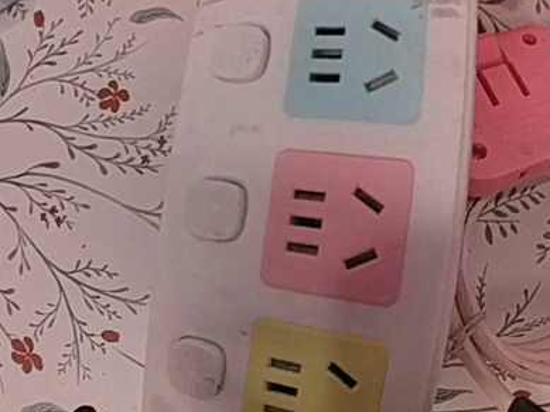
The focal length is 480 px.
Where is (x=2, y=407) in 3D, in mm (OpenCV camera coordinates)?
(-133, 99, 196)

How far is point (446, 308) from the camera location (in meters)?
0.101

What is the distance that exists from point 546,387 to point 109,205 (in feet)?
0.633

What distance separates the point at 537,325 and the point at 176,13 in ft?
0.640

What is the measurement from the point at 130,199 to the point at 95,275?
3.6cm

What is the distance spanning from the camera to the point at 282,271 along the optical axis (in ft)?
0.375

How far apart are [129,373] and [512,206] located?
16.7 centimetres

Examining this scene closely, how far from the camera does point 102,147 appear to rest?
0.631 feet

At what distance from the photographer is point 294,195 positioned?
0.114 meters

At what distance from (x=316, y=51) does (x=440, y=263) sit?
2.32 inches

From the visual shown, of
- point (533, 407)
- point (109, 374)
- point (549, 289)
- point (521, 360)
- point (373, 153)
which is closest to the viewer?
point (533, 407)

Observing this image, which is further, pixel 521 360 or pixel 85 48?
pixel 85 48

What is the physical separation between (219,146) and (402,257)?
2.11 inches

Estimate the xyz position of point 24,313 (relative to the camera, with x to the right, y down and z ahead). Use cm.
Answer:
(-11.3, 4.9, 19.5)

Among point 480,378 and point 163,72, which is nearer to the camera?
point 480,378

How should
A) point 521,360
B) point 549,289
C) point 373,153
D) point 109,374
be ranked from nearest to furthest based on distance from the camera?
point 373,153, point 521,360, point 549,289, point 109,374

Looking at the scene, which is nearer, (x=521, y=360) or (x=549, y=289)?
(x=521, y=360)

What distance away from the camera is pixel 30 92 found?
199mm

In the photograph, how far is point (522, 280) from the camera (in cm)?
16.7

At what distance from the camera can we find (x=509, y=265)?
0.168 meters

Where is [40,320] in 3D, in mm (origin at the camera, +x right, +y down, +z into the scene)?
(-104, 52, 194)

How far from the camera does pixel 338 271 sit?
0.359 feet

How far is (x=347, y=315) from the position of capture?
0.354 ft
